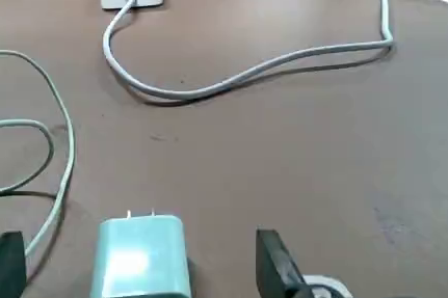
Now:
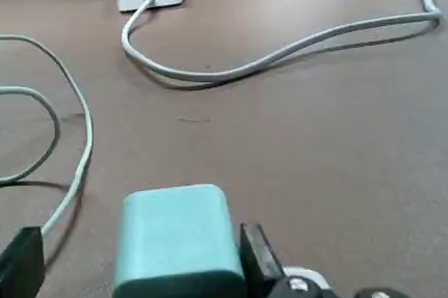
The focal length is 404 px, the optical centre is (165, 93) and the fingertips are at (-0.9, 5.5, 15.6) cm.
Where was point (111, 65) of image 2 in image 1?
[92, 72]
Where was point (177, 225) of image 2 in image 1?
[141, 252]
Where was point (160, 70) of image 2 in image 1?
[138, 86]
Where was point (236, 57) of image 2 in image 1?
[209, 71]
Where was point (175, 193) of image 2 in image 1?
[141, 222]
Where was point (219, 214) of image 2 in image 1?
[176, 242]
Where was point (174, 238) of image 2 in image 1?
[137, 264]
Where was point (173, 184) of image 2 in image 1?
[142, 208]
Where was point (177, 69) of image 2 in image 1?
[153, 86]
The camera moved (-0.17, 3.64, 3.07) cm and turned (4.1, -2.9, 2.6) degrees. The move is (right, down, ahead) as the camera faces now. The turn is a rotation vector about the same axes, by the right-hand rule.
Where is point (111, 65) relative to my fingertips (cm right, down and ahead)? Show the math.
In image 1: (92, 72)
Lens distortion: small
Without the rotation = (92, 72) rotated by (-4.1, 2.9, -2.6) degrees = (113, 104)
Parallax in y = 104 − 65 = 39 px
Pixels from centre = 104 − 93 = 11 px
Depth = (focal length × move down − pixels from centre × move ahead) / parallax = (404 × 3.64 − 11 × 3.07) / 39 = (1470.56 − 33.77) / 39 = 1436.79 / 39 = 36.8 cm
Right of the camera = (x − centre x) × depth / focal length = (111 − 165) × 36.8 / 404 = -4.9 cm
Down from the camera = (y − centre y) × depth / focal length = (65 − 93) × 36.8 / 404 = -2.6 cm
Offset = (right, down, depth) − fingertips = (-4.9, -2.6, 36.8) − (-0.9, 5.5, 15.6) = (-4.0, -8.1, 21.2) cm
Between the fingers? no
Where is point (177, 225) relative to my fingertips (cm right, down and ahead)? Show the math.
In image 1: (141, 252)
Lens distortion: small
Without the rotation = (141, 252) rotated by (-4.1, 2.9, -2.6) degrees = (169, 287)
Parallax in y = 287 − 225 = 62 px
Pixels from centre = 287 − 93 = 194 px
Depth = (focal length × move down − pixels from centre × move ahead) / parallax = (404 × 3.64 − 194 × 3.07) / 62 = (1470.56 − 595.58) / 62 = 874.98 / 62 = 14.1 cm
Right of the camera = (x − centre x) × depth / focal length = (177 − 165) × 14.1 / 404 = 0.4 cm
Down from the camera = (y − centre y) × depth / focal length = (225 − 93) × 14.1 / 404 = 4.6 cm
Offset = (right, down, depth) − fingertips = (0.4, 4.6, 14.1) − (-0.9, 5.5, 15.6) = (1.3, -0.9, -1.5) cm
Between the fingers? yes
